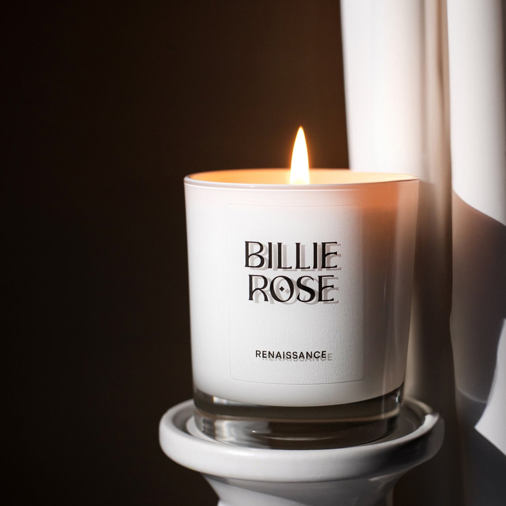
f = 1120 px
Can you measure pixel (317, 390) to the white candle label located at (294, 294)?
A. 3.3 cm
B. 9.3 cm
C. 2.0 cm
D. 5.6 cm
A.
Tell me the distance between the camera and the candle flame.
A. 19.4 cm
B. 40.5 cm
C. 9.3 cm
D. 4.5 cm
B.
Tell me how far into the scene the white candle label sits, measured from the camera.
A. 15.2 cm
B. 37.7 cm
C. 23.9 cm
B.
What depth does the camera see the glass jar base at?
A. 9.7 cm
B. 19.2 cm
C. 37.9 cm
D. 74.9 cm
C.
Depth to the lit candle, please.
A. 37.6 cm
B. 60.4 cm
A.
